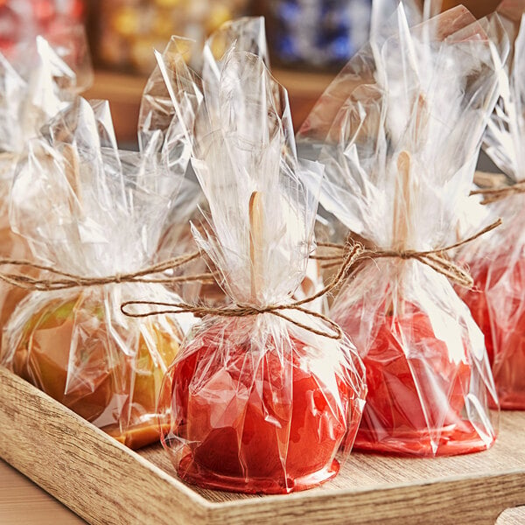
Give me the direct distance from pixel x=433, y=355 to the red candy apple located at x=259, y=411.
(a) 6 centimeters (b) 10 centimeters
(b) 10 centimeters
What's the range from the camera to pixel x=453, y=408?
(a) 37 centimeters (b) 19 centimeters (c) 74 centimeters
(c) 74 centimeters
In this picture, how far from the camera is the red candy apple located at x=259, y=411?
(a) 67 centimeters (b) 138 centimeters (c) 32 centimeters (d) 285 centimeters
(a) 67 centimeters
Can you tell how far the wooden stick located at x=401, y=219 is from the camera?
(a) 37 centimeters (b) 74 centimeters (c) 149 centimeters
(b) 74 centimeters
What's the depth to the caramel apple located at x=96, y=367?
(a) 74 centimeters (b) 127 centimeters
(a) 74 centimeters
